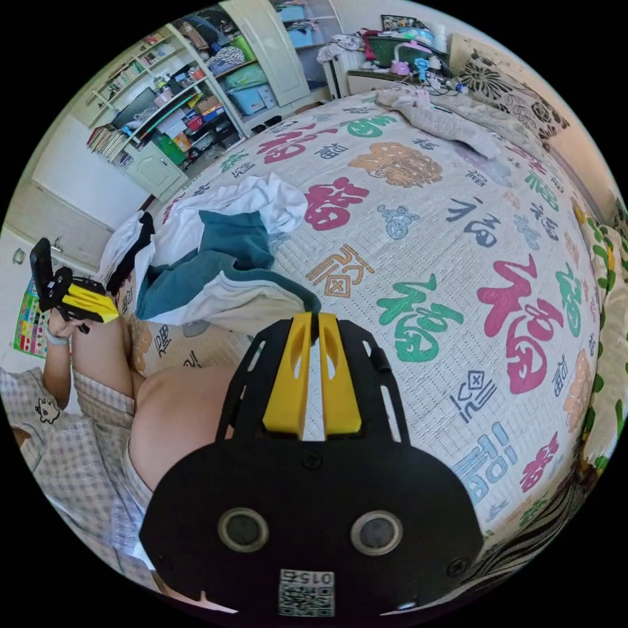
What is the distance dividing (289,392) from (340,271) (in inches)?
8.89

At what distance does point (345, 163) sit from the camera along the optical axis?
1.068 feet

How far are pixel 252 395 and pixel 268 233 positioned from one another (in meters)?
0.32

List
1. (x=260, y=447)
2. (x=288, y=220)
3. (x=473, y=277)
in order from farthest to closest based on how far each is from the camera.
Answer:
1. (x=288, y=220)
2. (x=473, y=277)
3. (x=260, y=447)

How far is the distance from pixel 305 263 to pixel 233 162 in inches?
20.94

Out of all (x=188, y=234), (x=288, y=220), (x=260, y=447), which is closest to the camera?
(x=260, y=447)

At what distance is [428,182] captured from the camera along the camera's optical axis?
268 mm

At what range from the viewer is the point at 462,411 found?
185 mm

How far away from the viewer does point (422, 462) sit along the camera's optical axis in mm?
41

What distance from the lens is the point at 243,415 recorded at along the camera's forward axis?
6.0 cm

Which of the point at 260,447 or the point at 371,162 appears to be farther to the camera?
the point at 371,162

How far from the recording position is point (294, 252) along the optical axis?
293 millimetres

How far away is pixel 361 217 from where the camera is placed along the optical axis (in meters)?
0.28

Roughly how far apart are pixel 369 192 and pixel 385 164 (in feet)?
0.38

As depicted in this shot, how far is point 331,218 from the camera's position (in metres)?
0.29

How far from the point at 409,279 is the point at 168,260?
1.870 feet

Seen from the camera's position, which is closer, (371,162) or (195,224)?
(371,162)

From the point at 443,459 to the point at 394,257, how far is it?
31.0 cm

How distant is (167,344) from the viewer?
1.111ft

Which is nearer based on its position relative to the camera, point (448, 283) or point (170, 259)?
point (448, 283)

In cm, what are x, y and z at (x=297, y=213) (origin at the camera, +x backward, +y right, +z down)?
(-31.0, -3.1, -19.5)

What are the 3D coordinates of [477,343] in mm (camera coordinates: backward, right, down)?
(-198, 231, 35)

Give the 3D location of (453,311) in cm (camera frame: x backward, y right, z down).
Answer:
(-21.5, 19.6, -0.9)
